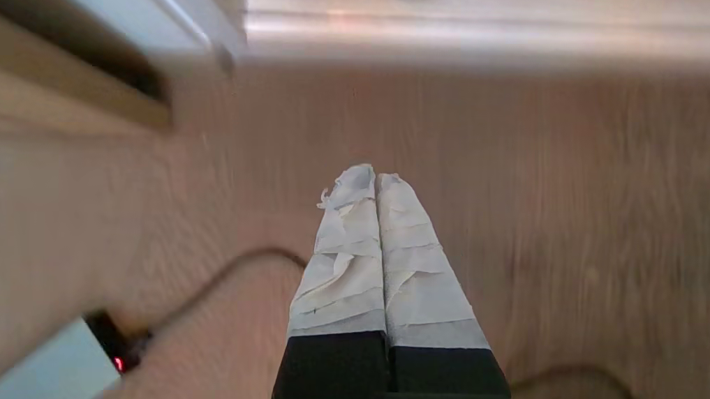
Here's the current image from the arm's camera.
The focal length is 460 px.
> camera to the spot at pixel 160,346 distance pls
Use cm. Round it. Answer in JSON.
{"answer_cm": 66}
> The spot at pixel 279,234 is how far from the camera in cm? Round it. Answer in JSON.
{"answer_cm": 66}
> As seen in the photo, which lies farther from the camera: the spot at pixel 70,143 or the spot at pixel 40,117? Answer in JSON.
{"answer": "spot at pixel 70,143"}
> distance from camera to the spot at pixel 484,93 in cm? Round it. Answer in JSON.
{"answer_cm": 67}
> Tell me how far it is between the spot at pixel 279,234 and the spot at pixel 160,346. Use cm. Round it. Answer in JSON.
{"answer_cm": 25}
